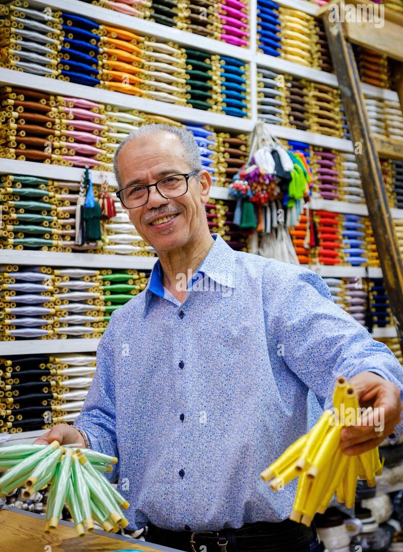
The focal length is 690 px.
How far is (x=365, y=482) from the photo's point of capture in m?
4.43

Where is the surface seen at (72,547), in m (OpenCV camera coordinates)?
(-0.31, 0.65, 1.62)

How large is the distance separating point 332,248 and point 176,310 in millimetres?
3070

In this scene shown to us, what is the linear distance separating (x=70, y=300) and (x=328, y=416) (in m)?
2.40

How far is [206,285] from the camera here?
6.78ft

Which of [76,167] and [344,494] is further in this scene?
[76,167]

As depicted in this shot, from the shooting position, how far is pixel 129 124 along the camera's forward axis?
391 cm

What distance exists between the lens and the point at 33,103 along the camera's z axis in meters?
3.47

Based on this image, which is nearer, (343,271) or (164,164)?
(164,164)

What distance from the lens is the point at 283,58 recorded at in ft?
16.1

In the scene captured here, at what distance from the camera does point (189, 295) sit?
6.79 feet

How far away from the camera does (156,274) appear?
222 cm

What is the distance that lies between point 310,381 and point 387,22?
13.6 ft

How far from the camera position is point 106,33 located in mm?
3859

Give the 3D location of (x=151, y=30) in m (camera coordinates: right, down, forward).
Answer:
(-0.29, -1.41, 4.05)

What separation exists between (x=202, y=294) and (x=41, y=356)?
164 cm

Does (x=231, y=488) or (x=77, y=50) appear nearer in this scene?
(x=231, y=488)

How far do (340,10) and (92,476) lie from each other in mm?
4246

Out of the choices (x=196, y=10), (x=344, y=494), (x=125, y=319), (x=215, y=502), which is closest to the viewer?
(x=344, y=494)

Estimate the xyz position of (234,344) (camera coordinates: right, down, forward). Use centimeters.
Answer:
(10, 20, 197)

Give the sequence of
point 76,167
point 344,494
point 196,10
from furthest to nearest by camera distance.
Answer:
point 196,10
point 76,167
point 344,494

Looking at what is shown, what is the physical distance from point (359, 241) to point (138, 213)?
11.2 ft

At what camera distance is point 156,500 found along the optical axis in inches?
75.6
